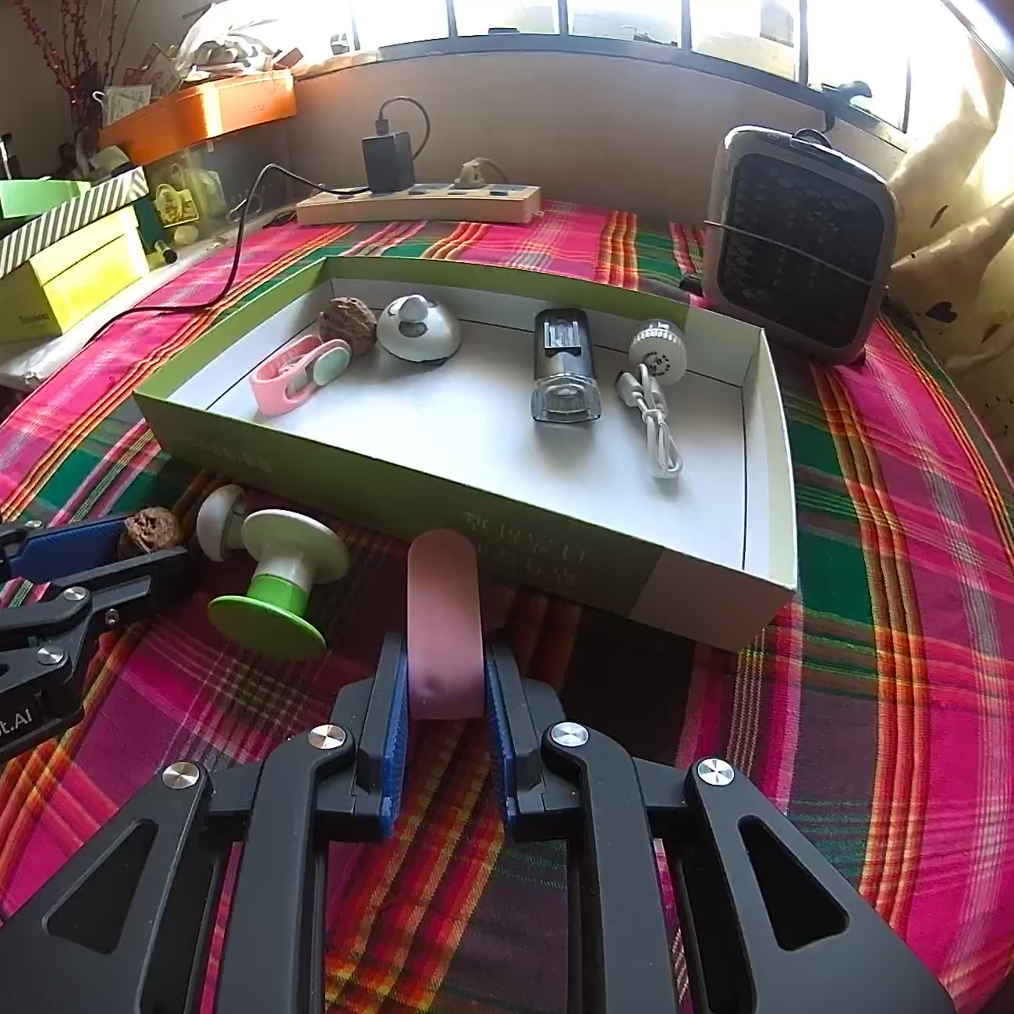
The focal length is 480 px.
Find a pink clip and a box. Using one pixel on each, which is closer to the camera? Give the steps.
Pink clip: pixel (444, 623), depth ≈ 11.1 cm
Box: pixel (768, 468), depth ≈ 13.4 cm
Compare the depths: 11.1 < 13.4
Answer: pink clip
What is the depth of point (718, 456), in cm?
16.6
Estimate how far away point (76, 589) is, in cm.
10.3
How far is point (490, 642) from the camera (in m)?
0.112
